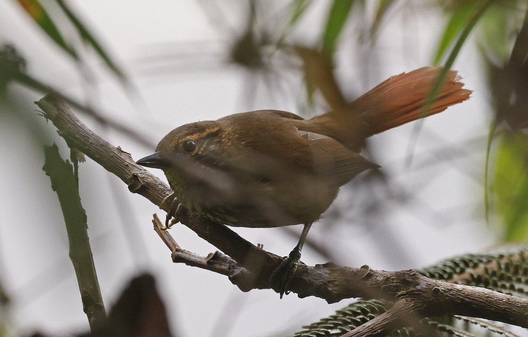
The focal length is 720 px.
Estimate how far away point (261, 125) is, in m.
0.370
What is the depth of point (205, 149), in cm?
34.4
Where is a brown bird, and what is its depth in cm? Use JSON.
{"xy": [287, 157], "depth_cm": 35.6}
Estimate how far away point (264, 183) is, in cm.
32.2
